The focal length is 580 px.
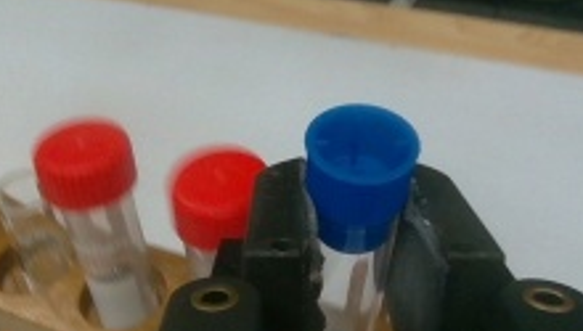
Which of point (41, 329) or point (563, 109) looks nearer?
point (41, 329)

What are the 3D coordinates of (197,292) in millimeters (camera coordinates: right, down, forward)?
(-12, 16, 71)

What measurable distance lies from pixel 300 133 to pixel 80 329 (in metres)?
0.210

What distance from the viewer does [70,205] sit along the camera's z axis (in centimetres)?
12.1

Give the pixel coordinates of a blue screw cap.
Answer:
(361,173)

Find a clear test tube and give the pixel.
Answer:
(348,260)

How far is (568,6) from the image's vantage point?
174.6 centimetres

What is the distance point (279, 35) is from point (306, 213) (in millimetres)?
355

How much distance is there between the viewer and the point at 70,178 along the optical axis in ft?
0.387

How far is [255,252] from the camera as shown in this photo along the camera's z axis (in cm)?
7.5

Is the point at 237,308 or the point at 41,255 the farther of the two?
the point at 41,255

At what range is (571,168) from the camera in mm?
307

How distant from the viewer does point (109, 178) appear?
0.122 m

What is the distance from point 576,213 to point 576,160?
42 millimetres

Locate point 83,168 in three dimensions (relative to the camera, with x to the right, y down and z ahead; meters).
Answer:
(-0.043, 0.001, 0.118)

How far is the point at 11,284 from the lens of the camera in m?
0.157

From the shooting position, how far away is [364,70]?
38.6 centimetres

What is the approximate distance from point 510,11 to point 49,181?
181.8 cm

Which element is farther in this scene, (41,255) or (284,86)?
(284,86)
